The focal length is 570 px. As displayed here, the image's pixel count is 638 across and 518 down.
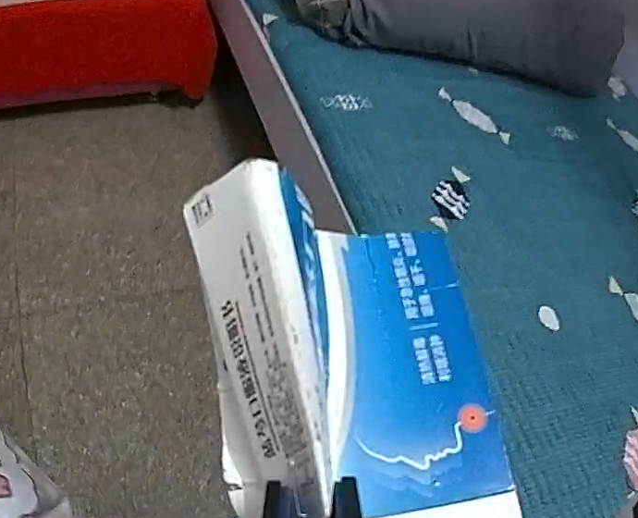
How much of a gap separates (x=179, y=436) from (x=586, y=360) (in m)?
0.706

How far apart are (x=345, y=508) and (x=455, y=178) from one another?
902 mm

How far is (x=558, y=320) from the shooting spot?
820mm

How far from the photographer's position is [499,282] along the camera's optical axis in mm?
828

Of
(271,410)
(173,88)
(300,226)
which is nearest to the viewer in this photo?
(271,410)

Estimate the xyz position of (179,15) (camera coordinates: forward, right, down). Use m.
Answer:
(1.255, -0.324, -0.596)

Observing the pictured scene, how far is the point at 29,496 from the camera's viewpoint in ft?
0.802

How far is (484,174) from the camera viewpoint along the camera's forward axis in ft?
3.247

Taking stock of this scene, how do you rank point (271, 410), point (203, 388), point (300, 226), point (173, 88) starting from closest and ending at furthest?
1. point (271, 410)
2. point (300, 226)
3. point (203, 388)
4. point (173, 88)

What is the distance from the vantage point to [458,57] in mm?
1204

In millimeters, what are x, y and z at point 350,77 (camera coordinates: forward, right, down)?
(1049, 61, -348)

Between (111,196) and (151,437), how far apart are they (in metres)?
0.587

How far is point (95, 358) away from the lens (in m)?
1.012

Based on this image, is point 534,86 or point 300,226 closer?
point 300,226

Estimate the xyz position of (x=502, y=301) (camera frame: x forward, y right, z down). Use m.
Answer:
(0.806, 0.269, 0.056)

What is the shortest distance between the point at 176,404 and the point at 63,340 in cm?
25.7

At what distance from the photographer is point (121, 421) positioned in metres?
0.953

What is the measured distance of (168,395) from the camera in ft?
3.316

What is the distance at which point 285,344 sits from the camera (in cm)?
12.6

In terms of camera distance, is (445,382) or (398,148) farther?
(398,148)

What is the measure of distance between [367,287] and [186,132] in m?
1.369

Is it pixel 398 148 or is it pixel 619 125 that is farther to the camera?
pixel 619 125

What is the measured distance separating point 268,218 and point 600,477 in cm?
71.9
